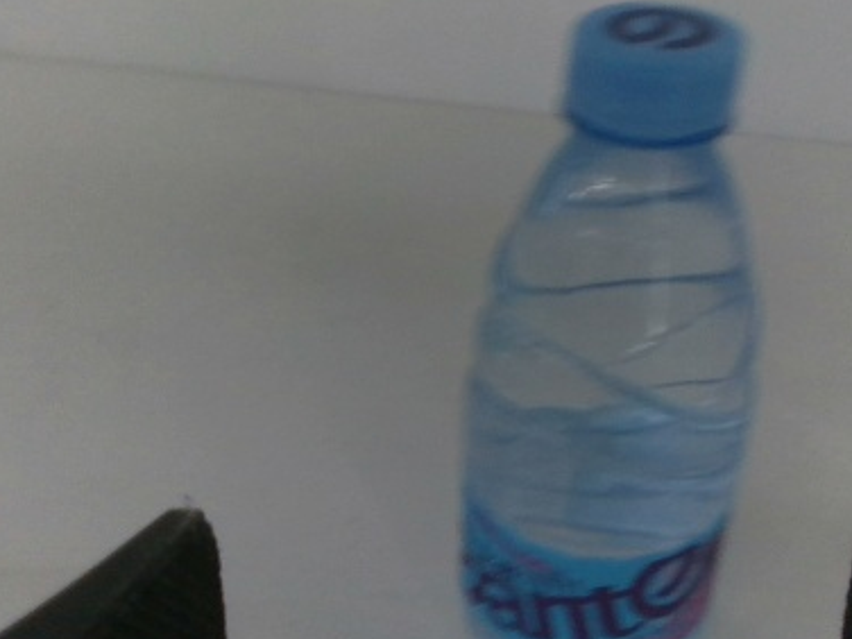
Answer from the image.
the bottle seen at (608, 386) left/right of gripper: right
estimated depth of the bottle seen at (608, 386): 21.1 cm
